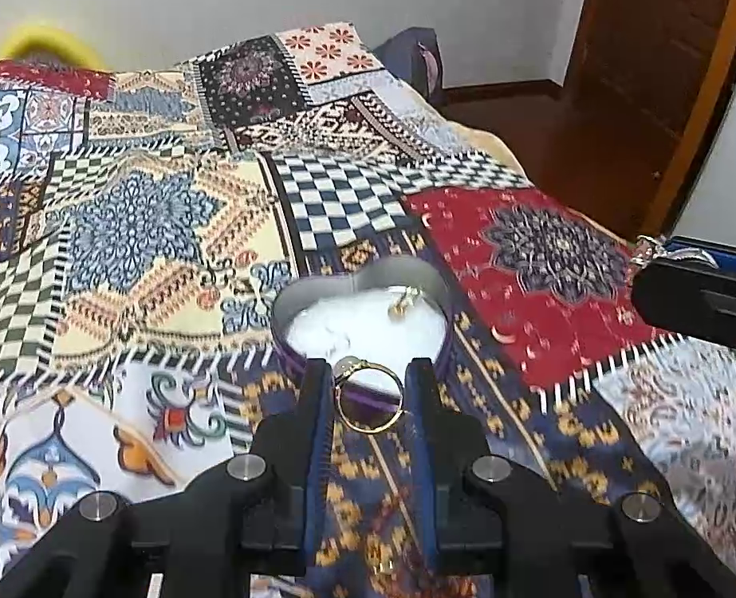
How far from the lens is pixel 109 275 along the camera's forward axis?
0.993 feet

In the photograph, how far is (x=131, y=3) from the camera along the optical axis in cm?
105.2

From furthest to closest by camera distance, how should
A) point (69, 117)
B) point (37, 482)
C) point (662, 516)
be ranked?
1. point (69, 117)
2. point (37, 482)
3. point (662, 516)

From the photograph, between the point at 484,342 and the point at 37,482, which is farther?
the point at 484,342

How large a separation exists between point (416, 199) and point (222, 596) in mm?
357

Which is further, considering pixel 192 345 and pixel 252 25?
pixel 252 25

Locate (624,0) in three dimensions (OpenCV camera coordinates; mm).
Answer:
(1032, -1163, 1487)

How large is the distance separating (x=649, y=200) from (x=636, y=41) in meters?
0.65

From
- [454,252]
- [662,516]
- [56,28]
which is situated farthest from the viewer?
[56,28]

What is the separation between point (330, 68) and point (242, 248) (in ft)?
1.53

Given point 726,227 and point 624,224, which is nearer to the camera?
point 726,227

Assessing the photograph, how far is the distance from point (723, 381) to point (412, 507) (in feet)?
0.68

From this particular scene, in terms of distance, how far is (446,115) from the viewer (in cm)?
182.4

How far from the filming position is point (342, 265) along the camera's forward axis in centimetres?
33.4

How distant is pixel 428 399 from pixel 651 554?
0.06 m

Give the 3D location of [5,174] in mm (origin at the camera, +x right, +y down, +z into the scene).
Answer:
(-402, -126, 421)

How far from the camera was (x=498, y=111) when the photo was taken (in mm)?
1927

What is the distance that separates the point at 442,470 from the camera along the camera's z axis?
8.6 centimetres

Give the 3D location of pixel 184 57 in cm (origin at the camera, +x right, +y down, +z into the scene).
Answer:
(-54.9, -70.2, 125.2)

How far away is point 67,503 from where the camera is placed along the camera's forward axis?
0.562 ft

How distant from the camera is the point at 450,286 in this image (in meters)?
0.32

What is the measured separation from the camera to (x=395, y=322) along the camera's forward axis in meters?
0.28

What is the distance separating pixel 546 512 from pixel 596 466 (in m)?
0.18
